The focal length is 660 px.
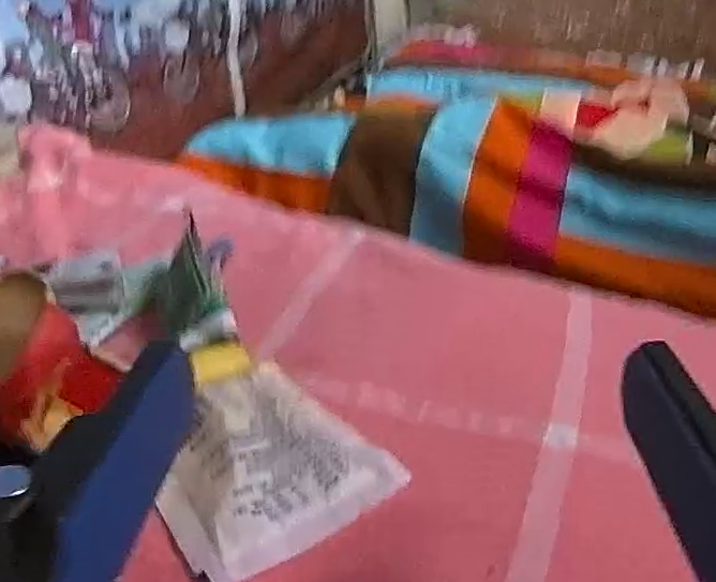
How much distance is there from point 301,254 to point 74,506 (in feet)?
0.70

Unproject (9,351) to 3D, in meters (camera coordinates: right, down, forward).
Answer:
(-0.097, 0.020, 0.166)

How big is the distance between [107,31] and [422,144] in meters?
0.67

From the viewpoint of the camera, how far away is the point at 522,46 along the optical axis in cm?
92.7

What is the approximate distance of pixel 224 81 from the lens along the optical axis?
1223 millimetres

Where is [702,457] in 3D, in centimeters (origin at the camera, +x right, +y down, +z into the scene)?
(4.6, 2.4, 7.9)

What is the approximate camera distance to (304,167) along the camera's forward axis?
55.8 centimetres

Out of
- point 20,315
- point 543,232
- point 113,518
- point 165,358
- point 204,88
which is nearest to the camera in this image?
point 113,518

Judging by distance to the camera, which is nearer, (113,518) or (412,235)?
(113,518)

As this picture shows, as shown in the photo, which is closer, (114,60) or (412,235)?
(412,235)

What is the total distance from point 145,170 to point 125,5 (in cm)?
73.2

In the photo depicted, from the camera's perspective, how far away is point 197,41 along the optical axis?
44.07 inches

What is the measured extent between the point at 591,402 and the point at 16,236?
0.935 ft

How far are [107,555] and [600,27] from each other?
1197mm

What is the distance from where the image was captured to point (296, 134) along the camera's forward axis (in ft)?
1.91

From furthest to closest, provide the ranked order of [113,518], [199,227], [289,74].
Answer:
[289,74] > [199,227] > [113,518]

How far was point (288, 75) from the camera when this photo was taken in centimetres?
142.5

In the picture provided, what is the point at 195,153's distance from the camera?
606 mm

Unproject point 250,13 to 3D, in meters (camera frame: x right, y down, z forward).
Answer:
(-0.224, -0.550, 1.232)

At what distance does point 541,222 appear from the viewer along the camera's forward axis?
497 mm

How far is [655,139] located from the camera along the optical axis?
511mm

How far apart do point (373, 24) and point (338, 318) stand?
174.4 centimetres

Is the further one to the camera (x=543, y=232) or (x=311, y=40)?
(x=311, y=40)
